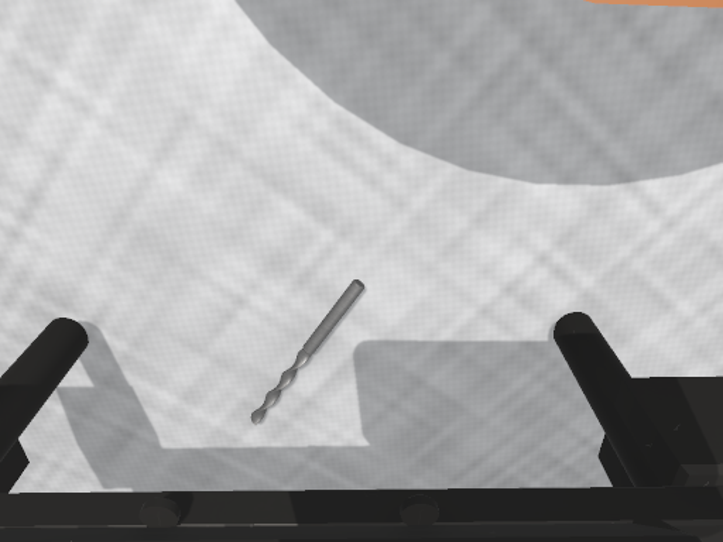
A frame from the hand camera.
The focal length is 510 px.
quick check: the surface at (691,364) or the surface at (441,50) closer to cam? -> The surface at (441,50)
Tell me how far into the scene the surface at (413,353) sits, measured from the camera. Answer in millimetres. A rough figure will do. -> 128 mm
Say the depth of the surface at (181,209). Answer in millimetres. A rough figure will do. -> 107 mm
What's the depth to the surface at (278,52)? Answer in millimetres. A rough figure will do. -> 93 mm
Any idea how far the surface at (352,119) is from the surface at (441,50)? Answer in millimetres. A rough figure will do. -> 21 mm
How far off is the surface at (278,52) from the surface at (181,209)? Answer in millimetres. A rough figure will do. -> 38 mm
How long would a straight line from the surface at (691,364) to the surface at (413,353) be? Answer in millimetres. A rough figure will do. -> 73 mm
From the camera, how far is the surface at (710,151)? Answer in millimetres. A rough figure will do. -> 104 mm
